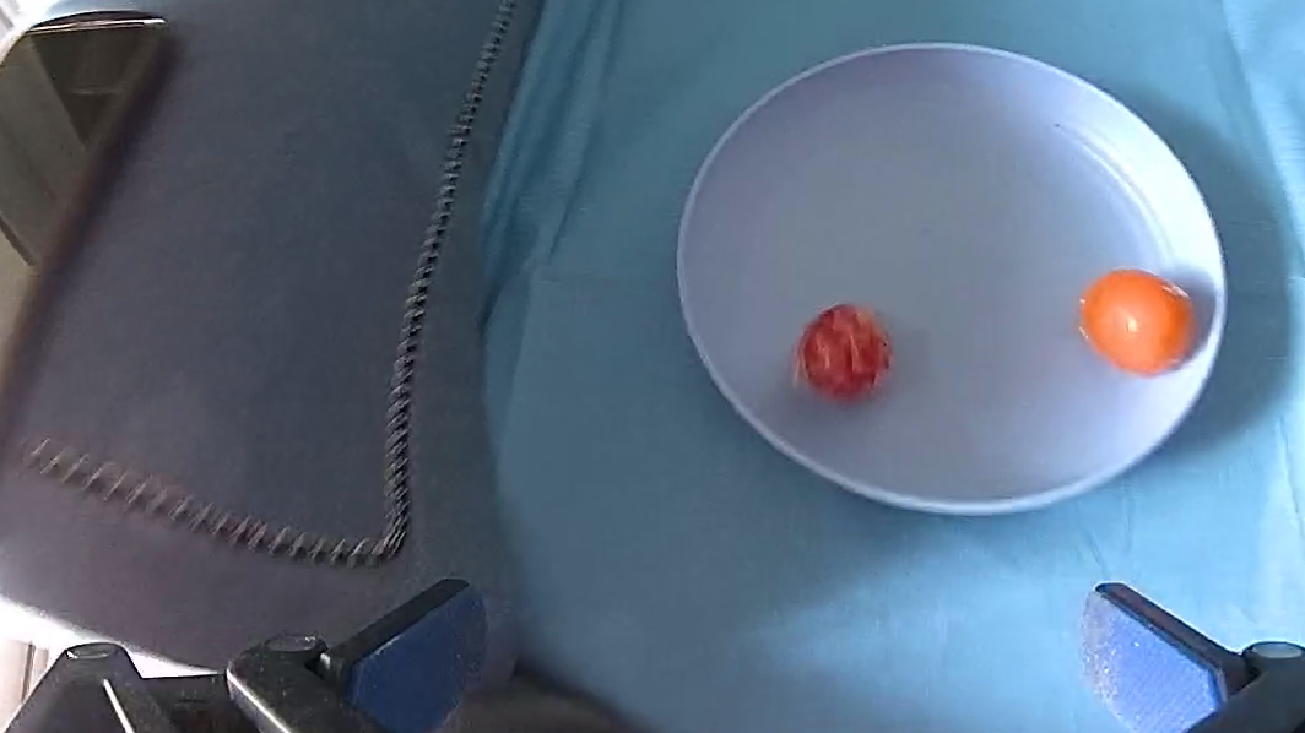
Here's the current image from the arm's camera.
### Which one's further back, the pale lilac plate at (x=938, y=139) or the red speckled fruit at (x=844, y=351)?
The pale lilac plate, I'd say.

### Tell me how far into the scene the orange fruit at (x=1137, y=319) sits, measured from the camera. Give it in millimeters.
That's 295 millimeters.

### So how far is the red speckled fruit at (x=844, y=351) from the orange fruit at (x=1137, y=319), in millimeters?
101 millimeters or so.

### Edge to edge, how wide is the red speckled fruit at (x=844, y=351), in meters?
Best guess: 0.03 meters.

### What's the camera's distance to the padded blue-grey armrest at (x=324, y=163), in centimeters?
Approximately 26 centimeters.

